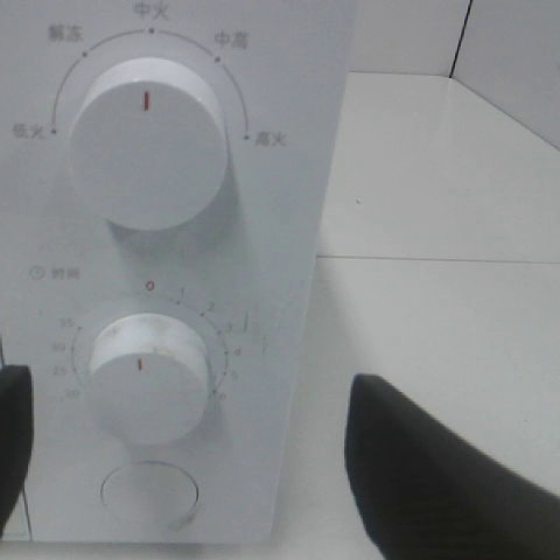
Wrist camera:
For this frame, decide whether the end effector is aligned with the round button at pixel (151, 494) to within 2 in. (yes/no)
no

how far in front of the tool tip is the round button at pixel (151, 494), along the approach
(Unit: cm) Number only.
5.2

